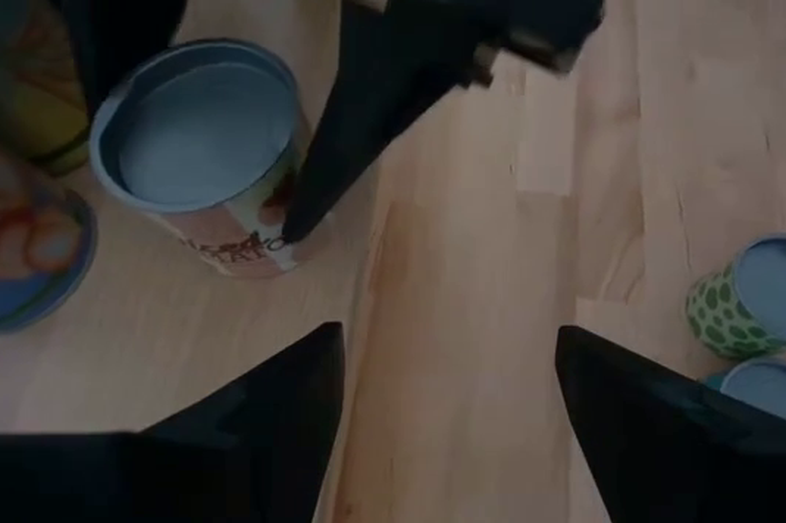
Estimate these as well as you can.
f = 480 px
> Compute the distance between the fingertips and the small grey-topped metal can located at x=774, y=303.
24.3 centimetres.
